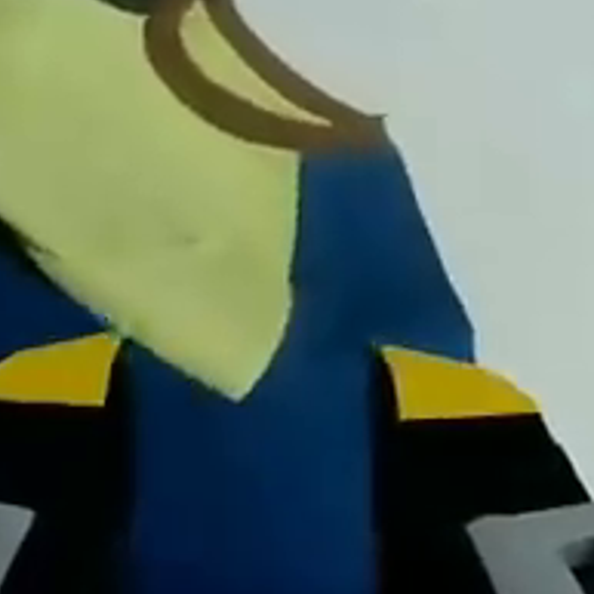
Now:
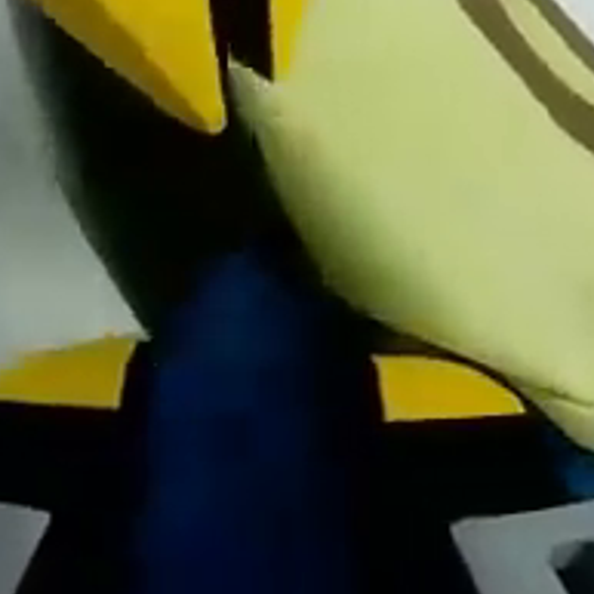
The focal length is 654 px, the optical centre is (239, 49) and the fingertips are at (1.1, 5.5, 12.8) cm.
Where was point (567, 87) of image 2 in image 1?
[221, 88]
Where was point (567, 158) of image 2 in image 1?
[189, 135]
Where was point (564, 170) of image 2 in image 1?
[180, 142]
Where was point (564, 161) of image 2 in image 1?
[185, 137]
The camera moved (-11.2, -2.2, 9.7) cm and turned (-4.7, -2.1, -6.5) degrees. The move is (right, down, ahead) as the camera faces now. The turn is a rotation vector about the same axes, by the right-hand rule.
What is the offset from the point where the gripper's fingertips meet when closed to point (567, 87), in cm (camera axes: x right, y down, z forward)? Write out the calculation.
Match in image 1: (221, 88)
Lens distortion: too large to triangulate
Depth by eye: about 20.7 cm
Right of the camera: about 11.4 cm
Down from the camera: about 1.3 cm
Offset = (right, down, depth) - fingertips = (11.4, 1.3, 20.7) - (1.1, 5.5, 12.8) = (10.3, -4.2, 7.9) cm
Is that point where the fingertips would close? no
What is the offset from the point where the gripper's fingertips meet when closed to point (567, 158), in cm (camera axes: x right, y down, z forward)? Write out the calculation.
Match in image 1: (189, 135)
Lens distortion: too large to triangulate
Depth by eye: about 17.8 cm
Right of the camera: about 9.9 cm
Down from the camera: about 3.3 cm
Offset = (right, down, depth) - fingertips = (9.9, 3.3, 17.8) - (1.1, 5.5, 12.8) = (8.8, -2.2, 5.0) cm
Is that point where the fingertips would close? no
